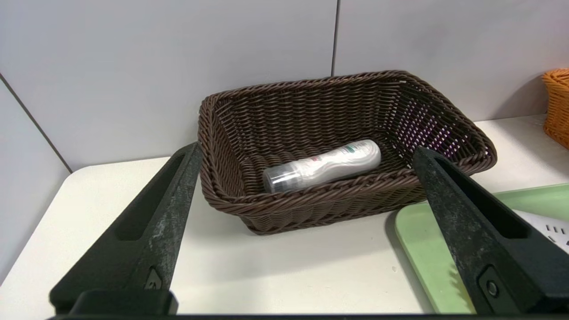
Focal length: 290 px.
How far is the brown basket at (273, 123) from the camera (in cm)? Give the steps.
Actual span ≈ 18.8 cm
Opposite edges: (334, 77), (356, 217)
Span in pixels = √((356 - 334)² + (217 - 77)²) = 142 px
Distance = focal length × actual span / span in pixels = 290 × 18.8 / 142 = 38.4 cm
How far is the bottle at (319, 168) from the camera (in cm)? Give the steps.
Actual span ≈ 15.1 cm
Opposite edges: (264, 185), (380, 151)
Span in pixels = √((380 - 264)² + (185 - 151)²) = 121 px
Distance = focal length × actual span / span in pixels = 290 × 15.1 / 121 = 36.2 cm
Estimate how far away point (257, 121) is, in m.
0.401
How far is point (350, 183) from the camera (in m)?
0.263
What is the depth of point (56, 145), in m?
0.403
